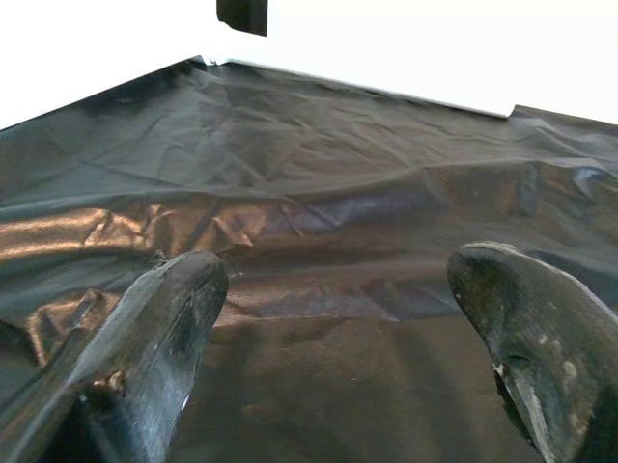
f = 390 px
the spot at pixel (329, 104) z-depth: 15.7 in
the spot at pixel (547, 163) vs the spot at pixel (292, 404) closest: the spot at pixel (292, 404)
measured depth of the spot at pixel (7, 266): 6.9 in
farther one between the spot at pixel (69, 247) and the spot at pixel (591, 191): the spot at pixel (591, 191)
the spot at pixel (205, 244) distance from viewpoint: 7.7 in
